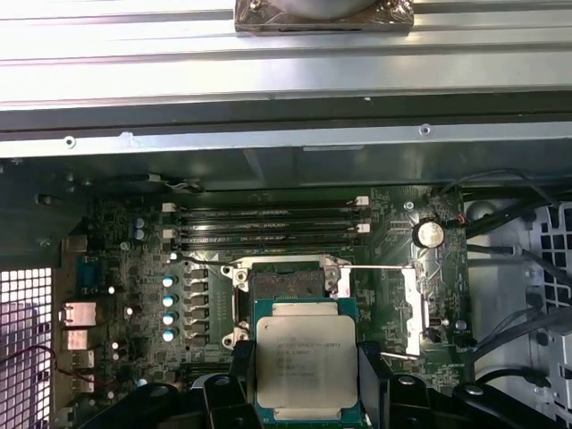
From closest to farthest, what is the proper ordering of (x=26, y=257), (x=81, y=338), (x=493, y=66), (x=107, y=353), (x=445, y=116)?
1. (x=445, y=116)
2. (x=26, y=257)
3. (x=81, y=338)
4. (x=107, y=353)
5. (x=493, y=66)

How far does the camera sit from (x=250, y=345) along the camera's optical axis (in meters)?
0.149

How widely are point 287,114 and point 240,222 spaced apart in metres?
0.157

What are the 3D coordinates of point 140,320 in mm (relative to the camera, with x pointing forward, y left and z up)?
(279, 113, -81)

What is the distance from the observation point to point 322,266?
27.8 centimetres

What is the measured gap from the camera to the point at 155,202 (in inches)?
11.26

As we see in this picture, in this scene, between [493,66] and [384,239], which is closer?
[384,239]

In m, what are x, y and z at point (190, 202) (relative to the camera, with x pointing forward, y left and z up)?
(0.285, 0.075, 0.013)

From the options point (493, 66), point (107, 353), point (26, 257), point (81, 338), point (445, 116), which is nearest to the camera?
point (445, 116)

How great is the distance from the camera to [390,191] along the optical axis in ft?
0.928

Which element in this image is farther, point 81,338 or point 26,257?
point 81,338

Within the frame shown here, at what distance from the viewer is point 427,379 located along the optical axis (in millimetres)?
271

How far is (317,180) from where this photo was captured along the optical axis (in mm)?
267

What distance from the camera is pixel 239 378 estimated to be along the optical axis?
0.120 meters

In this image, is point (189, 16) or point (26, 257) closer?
point (26, 257)

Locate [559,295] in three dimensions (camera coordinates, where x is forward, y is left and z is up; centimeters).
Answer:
(26.6, -20.9, -5.8)

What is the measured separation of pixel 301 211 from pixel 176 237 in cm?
9.8

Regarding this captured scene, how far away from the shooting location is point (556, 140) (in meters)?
0.138

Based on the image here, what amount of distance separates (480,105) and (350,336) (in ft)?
0.346

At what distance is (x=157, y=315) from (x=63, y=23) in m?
0.275

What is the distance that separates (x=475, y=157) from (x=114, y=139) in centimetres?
19.0

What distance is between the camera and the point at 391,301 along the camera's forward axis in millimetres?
276
